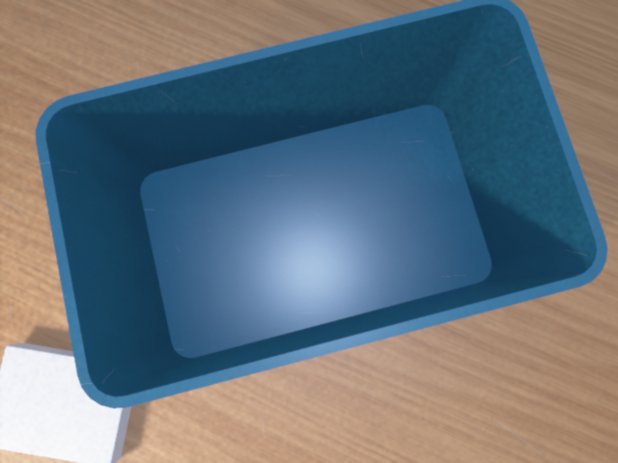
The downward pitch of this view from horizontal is 82 deg.
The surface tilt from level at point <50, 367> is 0 deg.
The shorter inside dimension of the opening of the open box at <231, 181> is 206mm.
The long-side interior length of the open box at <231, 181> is 350mm.
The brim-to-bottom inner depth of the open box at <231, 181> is 173mm.
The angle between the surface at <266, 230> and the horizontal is 0 deg.
